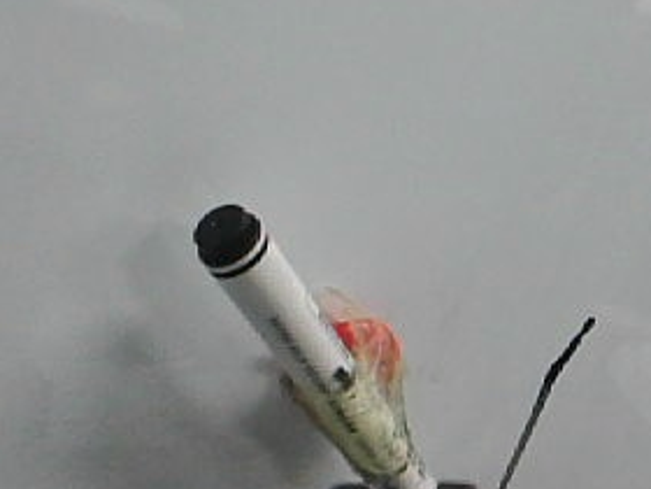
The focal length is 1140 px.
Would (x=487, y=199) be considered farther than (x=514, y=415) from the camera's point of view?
No

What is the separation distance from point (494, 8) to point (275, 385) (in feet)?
0.360

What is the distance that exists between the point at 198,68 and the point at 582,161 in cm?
12.4

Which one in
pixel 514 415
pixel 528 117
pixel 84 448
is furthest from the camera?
pixel 514 415

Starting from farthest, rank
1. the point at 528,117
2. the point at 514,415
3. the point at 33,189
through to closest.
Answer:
the point at 514,415 > the point at 528,117 > the point at 33,189

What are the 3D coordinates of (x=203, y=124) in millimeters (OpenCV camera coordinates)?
(-26, -26, 252)

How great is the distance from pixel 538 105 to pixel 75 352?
13.4cm

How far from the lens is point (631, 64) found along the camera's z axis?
31.3 cm

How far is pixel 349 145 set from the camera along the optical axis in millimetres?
275

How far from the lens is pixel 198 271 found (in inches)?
10.54

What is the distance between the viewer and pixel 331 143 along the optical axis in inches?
10.71

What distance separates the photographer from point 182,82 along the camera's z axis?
0.806 feet

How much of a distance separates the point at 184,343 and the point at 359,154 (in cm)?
6.1

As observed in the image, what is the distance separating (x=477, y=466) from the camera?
0.351m

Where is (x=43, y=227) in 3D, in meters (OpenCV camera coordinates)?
(-0.058, -0.004, 0.243)

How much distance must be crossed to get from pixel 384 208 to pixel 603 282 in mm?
93

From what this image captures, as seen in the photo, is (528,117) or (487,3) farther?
(528,117)

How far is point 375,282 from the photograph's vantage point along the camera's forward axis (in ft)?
0.978

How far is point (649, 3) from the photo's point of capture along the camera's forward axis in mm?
307

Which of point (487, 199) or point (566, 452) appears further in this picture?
point (566, 452)

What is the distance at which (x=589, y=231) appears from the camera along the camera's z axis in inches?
13.09

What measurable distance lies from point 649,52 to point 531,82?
4.2 centimetres

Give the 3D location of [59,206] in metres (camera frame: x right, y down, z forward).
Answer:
(-0.055, -0.008, 0.243)
